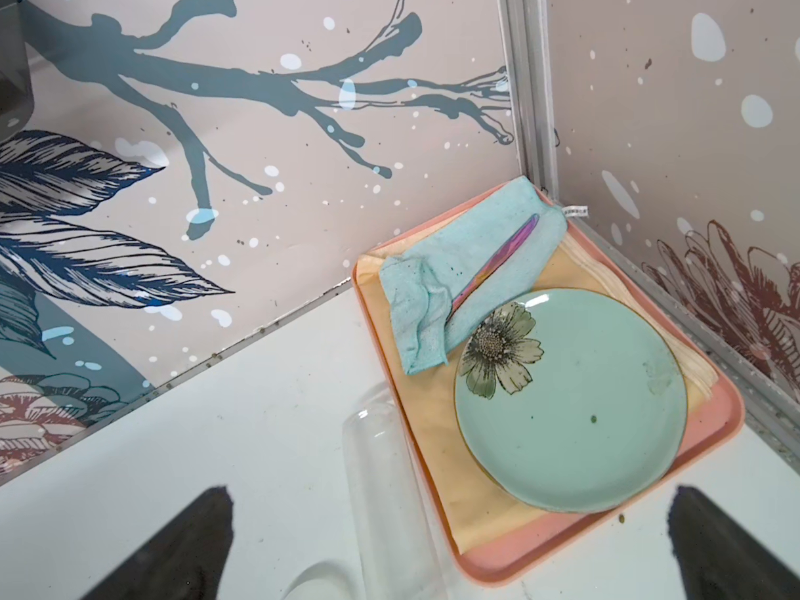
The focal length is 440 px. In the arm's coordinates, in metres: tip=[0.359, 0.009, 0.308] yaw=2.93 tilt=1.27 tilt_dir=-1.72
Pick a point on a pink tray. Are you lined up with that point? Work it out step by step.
Pink tray: pixel (530, 556)
Going straight down, the gripper lands: below the image
Error right in the image ≈ 0.001 m
Error up in the image ≈ 0.059 m
Image right, in the arm's axes = (cos(yaw), sin(yaw)) = (cos(2.93), sin(2.93)) = (-0.978, 0.210)
Image up, in the arm's axes = (-sin(yaw), cos(yaw)) = (-0.210, -0.978)
Move = error right * image right + error up * image up = 0.001 * (-0.978, 0.210) + 0.059 * (-0.210, -0.978) = (-0.013, -0.057) m
Target = tip + move = (0.359, 0.009) + (-0.013, -0.057) = (0.346, -0.048) m
Length of the move = sqrt((-0.013)^2 + (-0.057)^2) = 0.058 m
Lined up (within 0.02 m)? 0.058 >= 0.02, so no
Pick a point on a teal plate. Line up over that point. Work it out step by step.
Teal plate: pixel (571, 407)
Going straight down, the gripper lands: below the image
Error right in the image ≈ 0.051 m
Error up in the image ≈ 0.161 m
Image right, in the arm's axes = (cos(yaw), sin(yaw)) = (cos(2.93), sin(2.93)) = (-0.978, 0.210)
Image up, in the arm's axes = (-sin(yaw), cos(yaw)) = (-0.210, -0.978)
Move = error right * image right + error up * image up = 0.051 * (-0.978, 0.210) + 0.161 * (-0.210, -0.978) = (-0.084, -0.147) m
Target = tip + move = (0.359, 0.009) + (-0.084, -0.147) = (0.275, -0.138) m
Length of the move = sqrt((-0.084)^2 + (-0.147)^2) = 0.169 m
Already lined up (within 0.02 m)? 0.169 >= 0.02, so no
